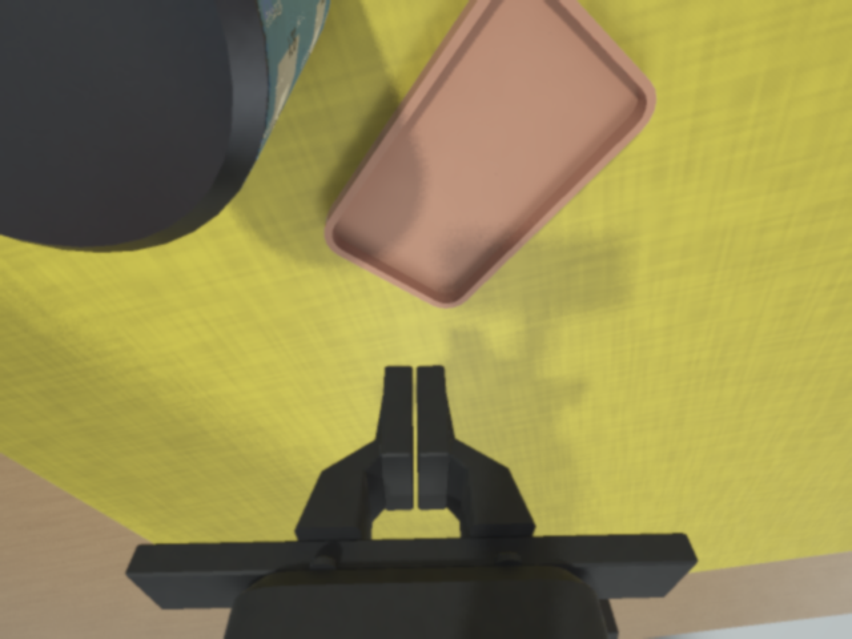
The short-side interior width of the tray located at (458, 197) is 7 centimeters.
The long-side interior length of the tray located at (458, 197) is 12 centimeters.
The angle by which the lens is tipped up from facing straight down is 43 deg.
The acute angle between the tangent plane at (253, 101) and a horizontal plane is 45 deg.
